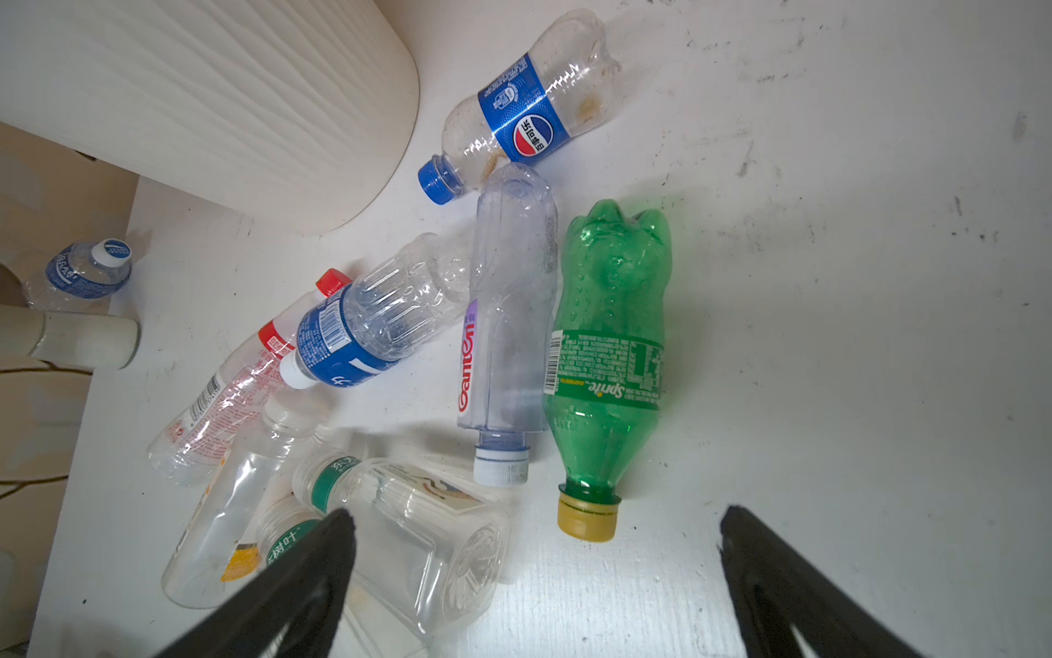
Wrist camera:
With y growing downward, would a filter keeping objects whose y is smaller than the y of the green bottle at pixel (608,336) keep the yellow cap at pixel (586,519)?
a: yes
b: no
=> b
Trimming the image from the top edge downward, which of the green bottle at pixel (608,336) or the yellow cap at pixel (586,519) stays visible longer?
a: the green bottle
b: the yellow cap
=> b
